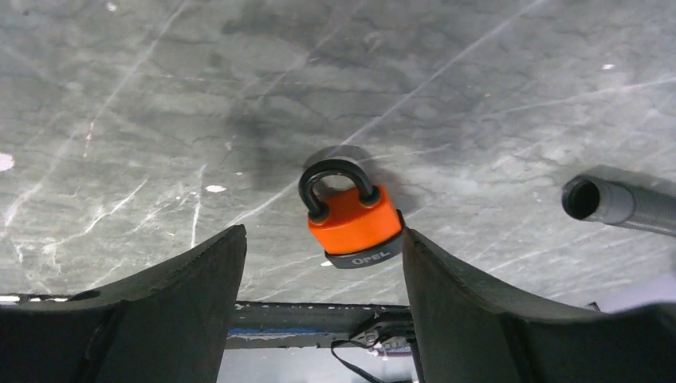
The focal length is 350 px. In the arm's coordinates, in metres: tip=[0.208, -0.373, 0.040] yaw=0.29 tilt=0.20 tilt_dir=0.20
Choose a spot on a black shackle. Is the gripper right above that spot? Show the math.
Black shackle: pixel (334, 167)
Going straight down, the gripper lands at: (316, 200)
Offset right in the image: about 0.010 m
Offset up in the image: about 0.018 m
Image right, in the arm's axes = (cos(yaw), sin(yaw)) = (cos(0.29), sin(0.29)) = (0.958, 0.286)
Image up, in the arm's axes = (-sin(yaw), cos(yaw)) = (-0.286, 0.958)
Move = offset right * image right + offset up * image up = 0.010 * (0.958, 0.286) + 0.018 * (-0.286, 0.958) = (0.004, 0.020) m
Target = tip + move = (0.208, -0.373) + (0.004, 0.020) = (0.212, -0.353) m
Length of the move = sqrt(0.004^2 + 0.020^2) = 0.02040 m
Lined up (within 0.02 m)? 0.02040 >= 0.02, so no
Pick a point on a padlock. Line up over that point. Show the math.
Padlock: pixel (355, 221)
Going straight down, the gripper lands at: (316, 200)
Offset right in the image: about 0.017 m
Offset up in the image: about -0.007 m
Image right, in the arm's axes = (cos(yaw), sin(yaw)) = (cos(0.29), sin(0.29)) = (0.958, 0.286)
Image up, in the arm's axes = (-sin(yaw), cos(yaw)) = (-0.286, 0.958)
Move = offset right * image right + offset up * image up = 0.017 * (0.958, 0.286) + (-0.007) * (-0.286, 0.958) = (0.018, -0.002) m
Target = tip + move = (0.208, -0.373) + (0.018, -0.002) = (0.226, -0.375) m
Length of the move = sqrt(0.018^2 + (-0.002)^2) = 0.018 m
Already lined up (within 0.02 m)? 0.018 < 0.02, so yes
